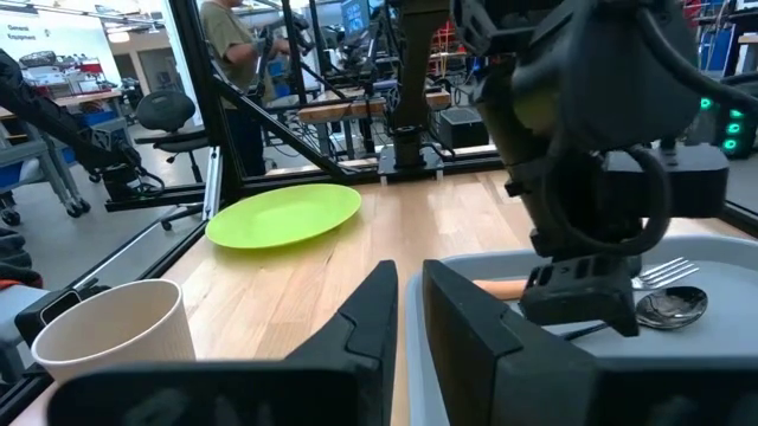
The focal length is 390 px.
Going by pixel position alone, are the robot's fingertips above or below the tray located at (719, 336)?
above
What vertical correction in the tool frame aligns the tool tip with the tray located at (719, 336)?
down by 139mm
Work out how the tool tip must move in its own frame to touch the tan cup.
left by 188mm, down by 115mm, forward by 126mm
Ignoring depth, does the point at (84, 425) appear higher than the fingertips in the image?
no
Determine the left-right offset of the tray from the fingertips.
right by 254mm
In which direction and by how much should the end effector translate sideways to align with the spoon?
right by 238mm
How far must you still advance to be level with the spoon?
176mm
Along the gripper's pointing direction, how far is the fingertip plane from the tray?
146mm
